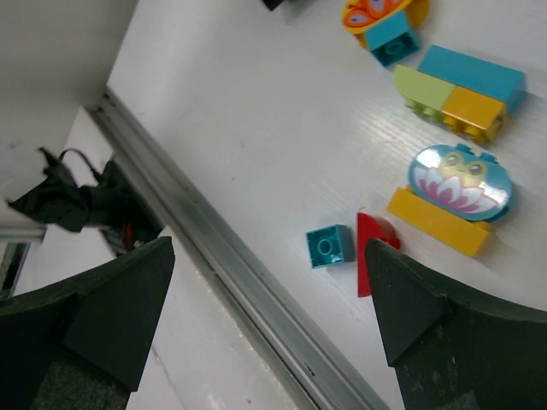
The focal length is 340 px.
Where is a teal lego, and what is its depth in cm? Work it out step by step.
Pixel: (492, 80)
Opposite edges: (428, 51), (524, 97)
Apparent size = √((524 - 428)² + (97 - 51)²) = 106 px
Real size ≈ 6.9 cm
Depth = focal length × real size / apparent size = 340 × 6.9 / 106 = 22.1 cm
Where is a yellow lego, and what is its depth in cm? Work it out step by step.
Pixel: (464, 235)
Opposite edges: (395, 193), (484, 243)
Apparent size = √((484 - 395)² + (243 - 193)²) = 102 px
Real size ≈ 6.3 cm
Depth = focal length × real size / apparent size = 340 × 6.3 / 102 = 21.0 cm
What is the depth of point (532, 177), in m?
0.214
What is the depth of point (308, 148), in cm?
32.5
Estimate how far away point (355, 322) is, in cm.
27.7
